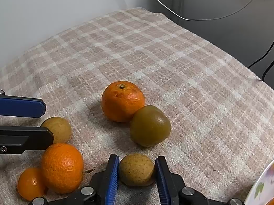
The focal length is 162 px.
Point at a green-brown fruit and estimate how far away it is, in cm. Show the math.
Location: (150, 126)
Endpoints: (132, 140), (164, 113)
Size in pixels = √((164 − 132)² + (140 − 113)²) = 42 px
Real size ≈ 3.3 cm
Depth = focal length × real size / size in pixels = 162 × 3.3 / 42 = 12.7 cm
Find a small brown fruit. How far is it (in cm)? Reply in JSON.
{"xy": [137, 170], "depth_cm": 10.5}
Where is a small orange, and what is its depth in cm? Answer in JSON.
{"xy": [31, 184], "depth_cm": 9.8}
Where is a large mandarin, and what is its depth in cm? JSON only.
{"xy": [123, 101], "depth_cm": 13.2}
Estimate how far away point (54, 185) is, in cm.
9.6
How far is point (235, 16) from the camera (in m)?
0.266
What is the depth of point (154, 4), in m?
0.365
